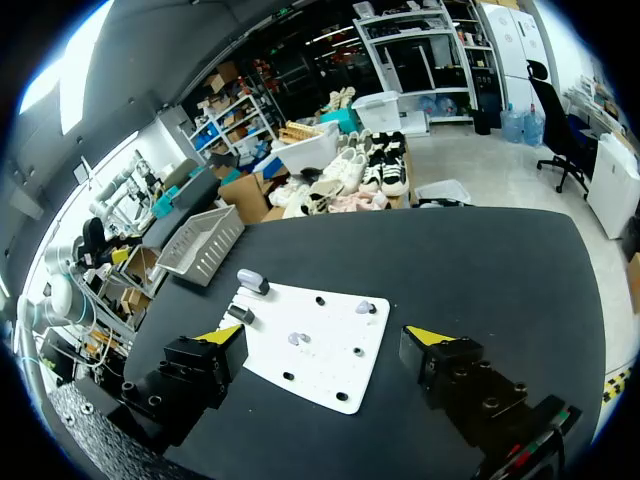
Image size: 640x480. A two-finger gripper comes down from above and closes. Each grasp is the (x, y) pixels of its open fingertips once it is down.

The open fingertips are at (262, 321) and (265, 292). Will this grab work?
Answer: No

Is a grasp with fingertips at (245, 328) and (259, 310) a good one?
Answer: Yes

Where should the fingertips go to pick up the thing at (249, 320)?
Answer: [[252, 336], [255, 306]]

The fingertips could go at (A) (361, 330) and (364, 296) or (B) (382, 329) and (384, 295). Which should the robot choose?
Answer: A

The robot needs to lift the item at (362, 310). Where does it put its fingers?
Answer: [[353, 320], [381, 304]]

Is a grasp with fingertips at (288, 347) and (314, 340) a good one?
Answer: Yes

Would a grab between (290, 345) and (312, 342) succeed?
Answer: Yes

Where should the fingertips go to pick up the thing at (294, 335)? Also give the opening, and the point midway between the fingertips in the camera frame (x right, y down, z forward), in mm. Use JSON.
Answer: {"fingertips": [[290, 345], [312, 341]], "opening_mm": 33, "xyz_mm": [-32, 127, 268]}

